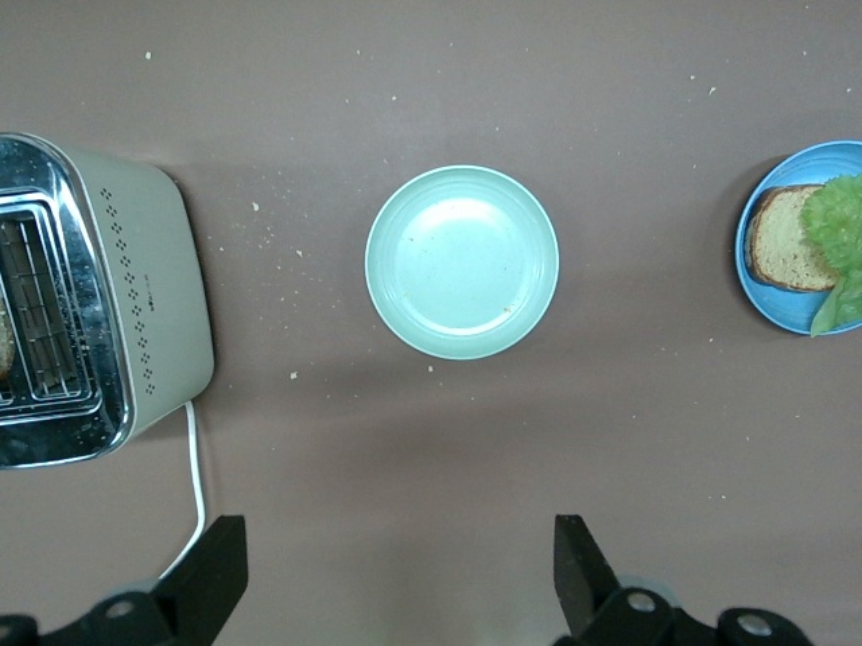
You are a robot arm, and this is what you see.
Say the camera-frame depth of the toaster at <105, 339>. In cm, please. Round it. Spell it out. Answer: Thirty-nine centimetres
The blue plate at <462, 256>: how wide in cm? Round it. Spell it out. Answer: Twenty centimetres
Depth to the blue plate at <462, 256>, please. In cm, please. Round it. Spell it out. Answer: Fifty-five centimetres
